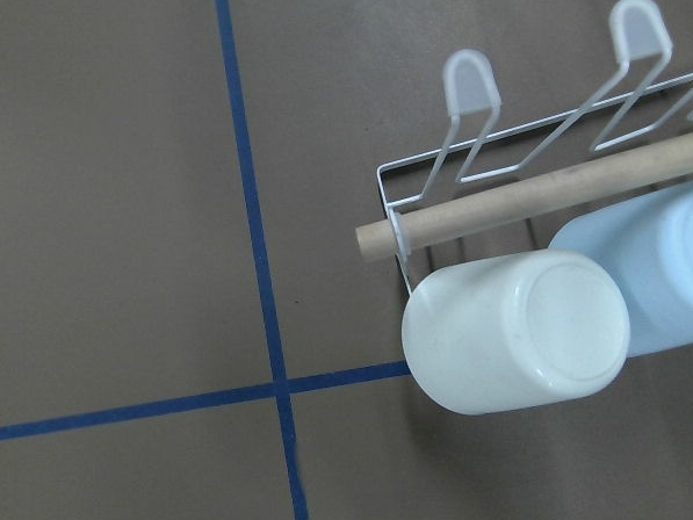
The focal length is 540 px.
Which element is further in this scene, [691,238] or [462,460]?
[462,460]

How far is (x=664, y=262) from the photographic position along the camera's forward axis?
0.645 ft

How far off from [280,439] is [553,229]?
0.764 feet

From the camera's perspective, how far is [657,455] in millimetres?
339

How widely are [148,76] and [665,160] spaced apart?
350mm

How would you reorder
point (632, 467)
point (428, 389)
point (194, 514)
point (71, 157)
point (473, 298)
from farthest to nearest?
point (71, 157) → point (194, 514) → point (632, 467) → point (428, 389) → point (473, 298)

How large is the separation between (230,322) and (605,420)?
0.258m

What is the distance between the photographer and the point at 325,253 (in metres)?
0.374

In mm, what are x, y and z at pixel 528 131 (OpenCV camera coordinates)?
(123, -86, 358)

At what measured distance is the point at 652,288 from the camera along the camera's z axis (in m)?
0.202

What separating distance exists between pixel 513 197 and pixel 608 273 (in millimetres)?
67

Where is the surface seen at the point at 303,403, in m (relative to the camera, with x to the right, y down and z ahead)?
(-0.029, 0.099, 0.371)

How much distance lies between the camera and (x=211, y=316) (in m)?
0.382

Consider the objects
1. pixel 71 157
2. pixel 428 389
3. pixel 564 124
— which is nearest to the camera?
pixel 428 389

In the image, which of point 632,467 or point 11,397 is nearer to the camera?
point 632,467

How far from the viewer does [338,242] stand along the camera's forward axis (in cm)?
37.3

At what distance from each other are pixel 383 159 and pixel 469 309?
0.179 m

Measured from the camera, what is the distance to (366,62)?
1.235 feet

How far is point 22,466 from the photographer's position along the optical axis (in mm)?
396

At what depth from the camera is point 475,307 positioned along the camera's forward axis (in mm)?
215

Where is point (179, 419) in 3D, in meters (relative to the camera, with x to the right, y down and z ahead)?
(-0.118, 0.113, 0.382)

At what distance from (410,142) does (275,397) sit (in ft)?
0.655

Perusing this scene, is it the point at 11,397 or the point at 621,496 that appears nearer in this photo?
the point at 621,496
